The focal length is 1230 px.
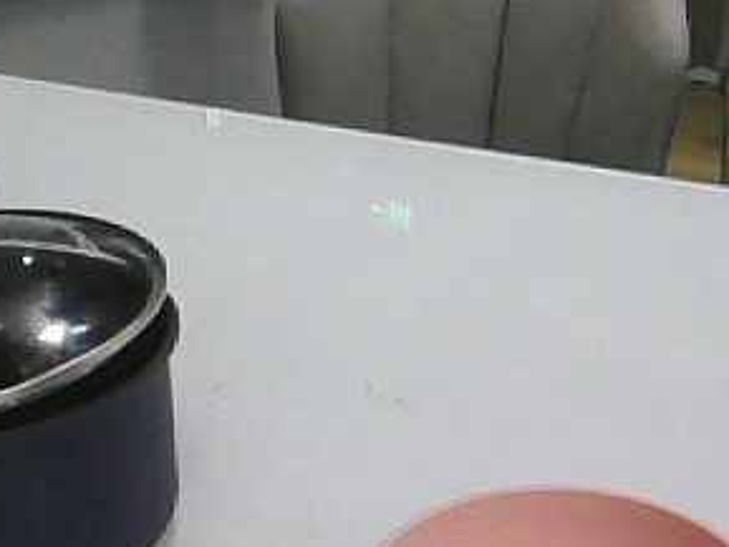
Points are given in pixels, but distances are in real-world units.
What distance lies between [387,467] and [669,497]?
0.420 feet

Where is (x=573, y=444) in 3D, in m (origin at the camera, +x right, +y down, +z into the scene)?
(0.098, 0.081, 0.573)

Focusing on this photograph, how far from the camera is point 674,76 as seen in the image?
1169mm

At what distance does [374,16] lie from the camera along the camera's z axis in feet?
4.392

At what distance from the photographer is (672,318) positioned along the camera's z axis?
69.8 cm

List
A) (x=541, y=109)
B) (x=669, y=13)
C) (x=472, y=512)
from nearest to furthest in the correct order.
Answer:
(x=472, y=512) < (x=669, y=13) < (x=541, y=109)

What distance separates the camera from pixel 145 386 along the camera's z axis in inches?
18.17

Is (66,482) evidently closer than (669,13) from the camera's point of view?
Yes

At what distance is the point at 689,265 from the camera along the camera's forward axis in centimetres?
76.7

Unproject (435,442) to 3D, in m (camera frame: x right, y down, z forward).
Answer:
(0.033, 0.080, 0.579)

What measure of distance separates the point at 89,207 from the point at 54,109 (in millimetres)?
252

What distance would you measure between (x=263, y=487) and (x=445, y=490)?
7.9cm

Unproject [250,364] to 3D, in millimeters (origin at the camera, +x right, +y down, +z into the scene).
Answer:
(-58, 48, 658)

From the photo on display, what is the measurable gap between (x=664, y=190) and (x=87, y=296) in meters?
0.529

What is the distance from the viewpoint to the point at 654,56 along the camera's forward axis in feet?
3.852

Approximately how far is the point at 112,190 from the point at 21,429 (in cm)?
50.9

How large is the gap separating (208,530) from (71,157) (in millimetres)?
522

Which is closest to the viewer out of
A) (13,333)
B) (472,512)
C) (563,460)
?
(472,512)

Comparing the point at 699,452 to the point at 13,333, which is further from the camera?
the point at 699,452

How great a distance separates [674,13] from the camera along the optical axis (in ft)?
3.885

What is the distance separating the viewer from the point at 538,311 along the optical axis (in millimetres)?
713

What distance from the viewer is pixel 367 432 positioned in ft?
1.938

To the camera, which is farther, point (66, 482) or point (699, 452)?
point (699, 452)
